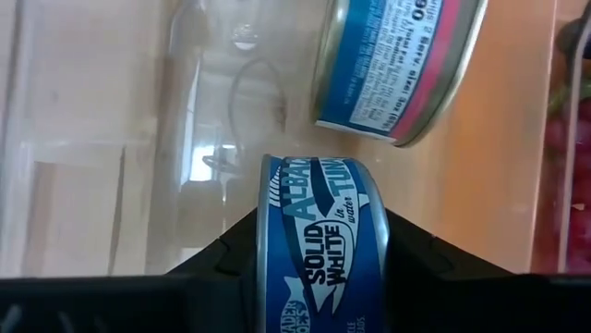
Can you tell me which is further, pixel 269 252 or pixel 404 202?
pixel 404 202

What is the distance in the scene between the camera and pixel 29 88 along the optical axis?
159mm

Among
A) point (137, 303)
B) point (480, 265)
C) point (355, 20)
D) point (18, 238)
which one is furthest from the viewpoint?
point (18, 238)

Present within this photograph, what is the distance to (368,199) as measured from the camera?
0.081 m

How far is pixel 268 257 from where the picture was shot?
0.235 feet

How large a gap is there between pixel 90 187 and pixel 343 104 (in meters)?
0.143

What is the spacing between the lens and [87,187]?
162mm

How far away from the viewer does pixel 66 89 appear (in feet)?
0.527

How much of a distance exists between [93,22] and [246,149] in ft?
0.353

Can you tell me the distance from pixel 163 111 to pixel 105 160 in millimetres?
41

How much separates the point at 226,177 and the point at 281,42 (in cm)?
8.3

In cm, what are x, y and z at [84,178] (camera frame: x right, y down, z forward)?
(-11.4, 0.7, 16.2)

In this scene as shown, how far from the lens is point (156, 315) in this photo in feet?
0.117

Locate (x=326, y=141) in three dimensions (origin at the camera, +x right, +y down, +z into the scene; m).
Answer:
(0.019, -0.014, 0.175)

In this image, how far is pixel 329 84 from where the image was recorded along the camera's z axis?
105mm

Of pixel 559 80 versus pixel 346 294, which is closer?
pixel 346 294

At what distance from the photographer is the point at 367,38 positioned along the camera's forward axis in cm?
9.3
